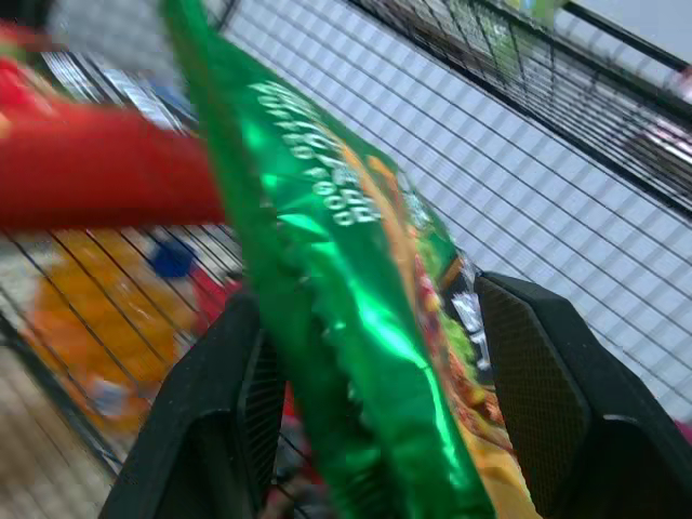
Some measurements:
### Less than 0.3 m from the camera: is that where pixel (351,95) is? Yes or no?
No.

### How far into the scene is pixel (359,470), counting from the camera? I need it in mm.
64 mm.

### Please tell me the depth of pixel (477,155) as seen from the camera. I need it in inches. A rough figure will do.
25 in.

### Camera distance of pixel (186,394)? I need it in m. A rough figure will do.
0.06 m.

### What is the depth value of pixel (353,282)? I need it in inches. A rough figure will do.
3 in.

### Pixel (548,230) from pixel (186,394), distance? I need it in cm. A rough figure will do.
63 cm.

